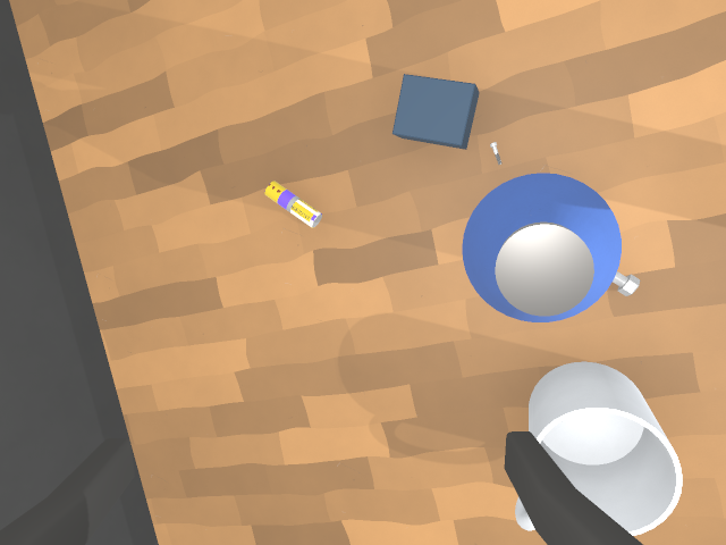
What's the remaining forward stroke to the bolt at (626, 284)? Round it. Around 0.19 metres forward.
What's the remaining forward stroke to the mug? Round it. Around 0.19 metres forward.
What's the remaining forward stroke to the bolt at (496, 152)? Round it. Around 0.24 metres forward.
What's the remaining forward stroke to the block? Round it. Around 0.22 metres forward.
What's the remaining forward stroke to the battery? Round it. Around 0.28 metres forward.
